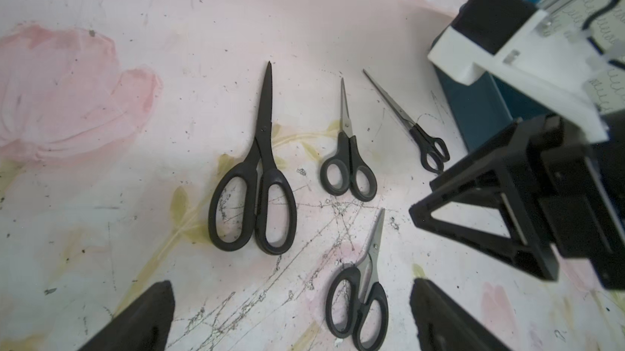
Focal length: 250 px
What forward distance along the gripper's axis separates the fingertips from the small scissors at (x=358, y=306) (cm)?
Approximately 7.0 centimetres.
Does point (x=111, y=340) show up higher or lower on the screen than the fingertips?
Lower.
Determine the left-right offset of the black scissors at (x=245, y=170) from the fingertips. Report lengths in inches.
Left by 1.5 inches.
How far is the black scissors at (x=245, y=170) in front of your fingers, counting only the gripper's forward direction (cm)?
Approximately 11.6 centimetres.
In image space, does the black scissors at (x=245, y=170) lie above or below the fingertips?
Above.
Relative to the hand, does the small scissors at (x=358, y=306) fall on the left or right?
Right.
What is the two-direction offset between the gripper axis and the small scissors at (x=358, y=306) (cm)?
Right by 5.5 centimetres; down by 11.2 centimetres.
